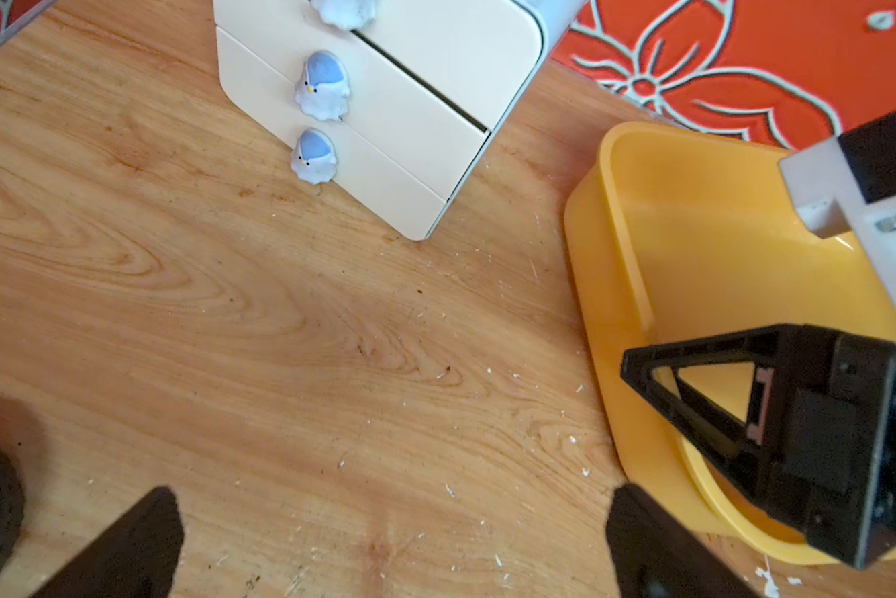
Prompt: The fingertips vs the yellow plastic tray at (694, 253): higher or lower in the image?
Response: lower

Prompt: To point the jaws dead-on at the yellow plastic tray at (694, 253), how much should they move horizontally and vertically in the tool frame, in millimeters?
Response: 244 right; 74 down

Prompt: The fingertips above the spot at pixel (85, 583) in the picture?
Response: yes

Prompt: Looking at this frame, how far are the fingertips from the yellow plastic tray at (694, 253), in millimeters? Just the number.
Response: 364

